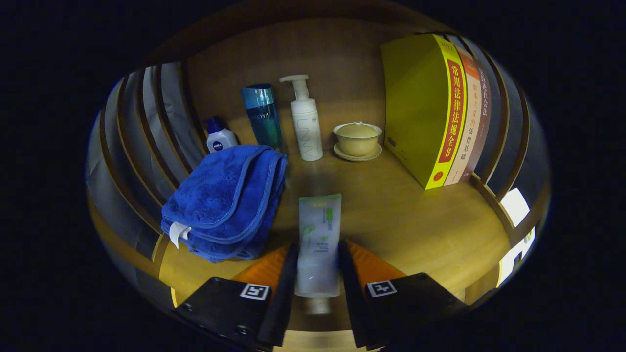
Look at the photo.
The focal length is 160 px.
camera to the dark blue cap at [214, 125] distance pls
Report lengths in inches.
10.2
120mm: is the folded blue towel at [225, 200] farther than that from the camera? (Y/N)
Y
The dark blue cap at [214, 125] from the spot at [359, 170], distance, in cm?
30.6
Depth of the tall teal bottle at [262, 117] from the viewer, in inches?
9.8
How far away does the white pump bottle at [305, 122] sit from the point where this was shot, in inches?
10.6
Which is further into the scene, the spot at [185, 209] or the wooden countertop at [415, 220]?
wooden countertop at [415, 220]
